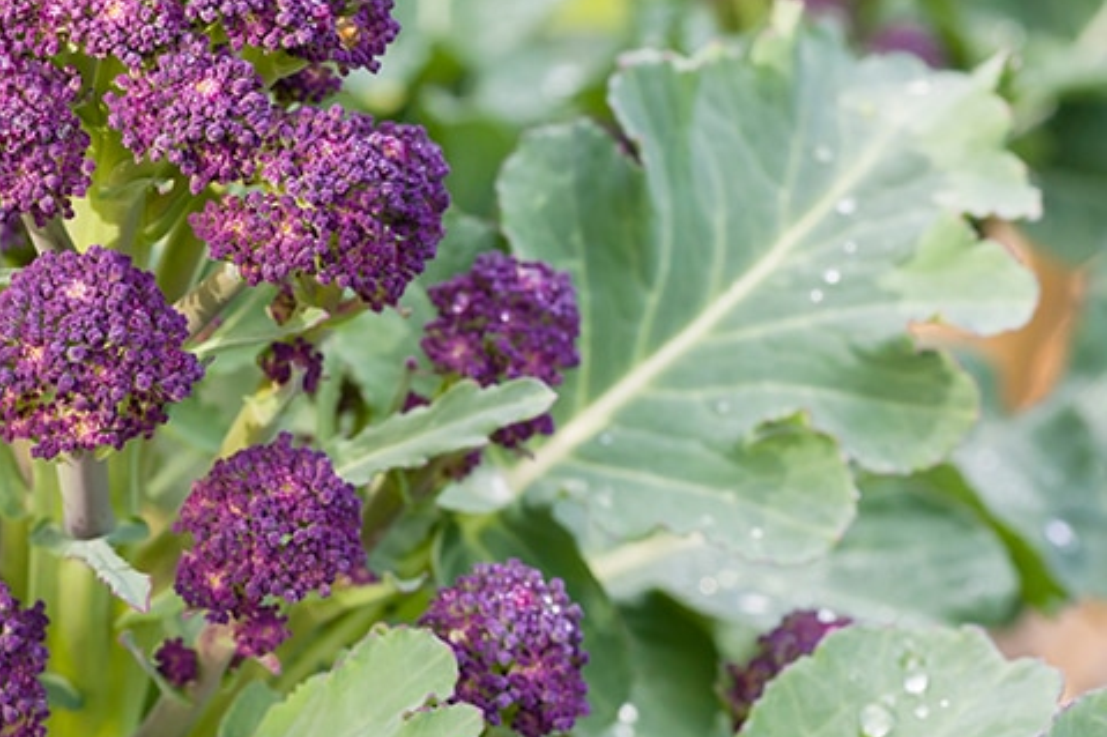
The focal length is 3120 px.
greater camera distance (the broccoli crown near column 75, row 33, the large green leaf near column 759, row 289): the large green leaf
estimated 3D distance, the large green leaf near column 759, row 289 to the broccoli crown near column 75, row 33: 0.189 metres
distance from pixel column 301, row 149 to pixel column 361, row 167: 0.010 metres
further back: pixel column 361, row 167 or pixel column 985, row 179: pixel column 985, row 179
